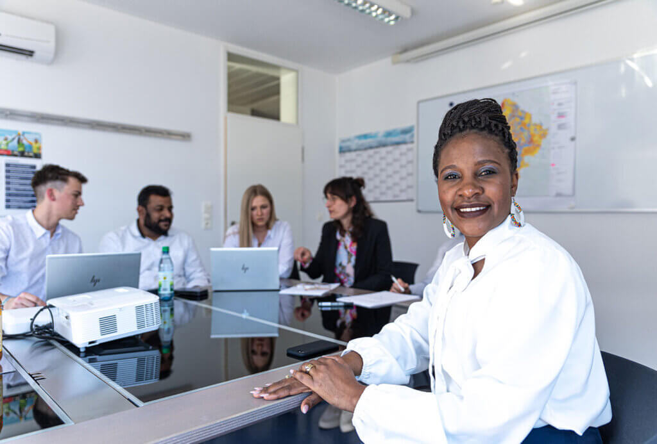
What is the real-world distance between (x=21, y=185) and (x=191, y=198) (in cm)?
127

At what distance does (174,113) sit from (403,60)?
7.12 ft

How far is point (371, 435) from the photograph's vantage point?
2.72 ft

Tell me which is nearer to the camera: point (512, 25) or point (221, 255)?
point (221, 255)

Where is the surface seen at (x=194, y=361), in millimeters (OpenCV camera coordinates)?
(-373, 388, 1244)

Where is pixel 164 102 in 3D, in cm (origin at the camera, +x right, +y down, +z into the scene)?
(-140, -102, 380)

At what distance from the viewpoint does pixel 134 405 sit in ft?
3.08

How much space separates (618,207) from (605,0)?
4.65 feet

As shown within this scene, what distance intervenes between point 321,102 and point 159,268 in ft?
10.7

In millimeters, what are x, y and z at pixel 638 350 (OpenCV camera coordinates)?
(2061, 857, 2969)

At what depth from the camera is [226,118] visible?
418cm

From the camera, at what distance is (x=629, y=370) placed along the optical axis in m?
1.01

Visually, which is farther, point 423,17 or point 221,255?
point 423,17

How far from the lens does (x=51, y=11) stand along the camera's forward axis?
319 cm

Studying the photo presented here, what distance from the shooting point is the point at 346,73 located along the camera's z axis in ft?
16.4

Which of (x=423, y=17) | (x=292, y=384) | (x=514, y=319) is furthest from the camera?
(x=423, y=17)

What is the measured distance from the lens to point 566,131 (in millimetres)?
3295

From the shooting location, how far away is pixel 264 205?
11.2ft

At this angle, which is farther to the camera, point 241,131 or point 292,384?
point 241,131

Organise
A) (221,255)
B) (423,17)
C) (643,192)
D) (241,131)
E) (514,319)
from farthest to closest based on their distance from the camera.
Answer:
(241,131), (423,17), (643,192), (221,255), (514,319)

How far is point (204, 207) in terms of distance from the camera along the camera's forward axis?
13.4 ft

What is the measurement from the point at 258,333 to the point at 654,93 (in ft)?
9.76

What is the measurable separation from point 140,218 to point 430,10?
2.66 m
